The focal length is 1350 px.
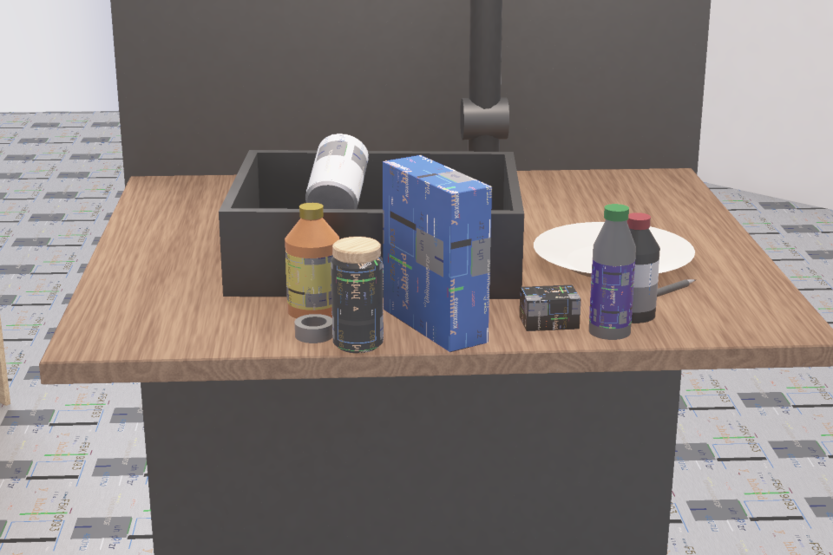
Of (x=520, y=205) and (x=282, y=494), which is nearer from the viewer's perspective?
(x=520, y=205)

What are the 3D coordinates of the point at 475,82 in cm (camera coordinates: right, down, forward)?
(9.6, -31.5, 217.6)

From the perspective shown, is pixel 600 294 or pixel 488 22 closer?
pixel 600 294

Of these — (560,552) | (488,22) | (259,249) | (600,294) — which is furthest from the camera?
(560,552)

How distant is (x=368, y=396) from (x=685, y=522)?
0.822 metres

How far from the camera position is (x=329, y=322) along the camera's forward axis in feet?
5.496

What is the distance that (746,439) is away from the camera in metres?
3.239

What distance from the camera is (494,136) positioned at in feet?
7.229

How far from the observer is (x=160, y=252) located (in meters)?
1.967

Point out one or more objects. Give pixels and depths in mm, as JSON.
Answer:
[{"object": "bottle", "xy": [613, 277], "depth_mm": 1643}, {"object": "box", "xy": [436, 251], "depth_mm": 1616}]

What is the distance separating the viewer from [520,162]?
7.744 ft

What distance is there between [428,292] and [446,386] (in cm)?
87.5

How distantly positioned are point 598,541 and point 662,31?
1.004 meters

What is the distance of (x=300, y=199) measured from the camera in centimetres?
205.5

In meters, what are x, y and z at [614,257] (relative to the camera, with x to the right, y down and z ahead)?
(0.241, -0.024, 1.634)

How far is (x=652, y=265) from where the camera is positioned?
169.9cm

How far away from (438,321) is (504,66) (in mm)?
783

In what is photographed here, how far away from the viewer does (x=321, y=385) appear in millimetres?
2492
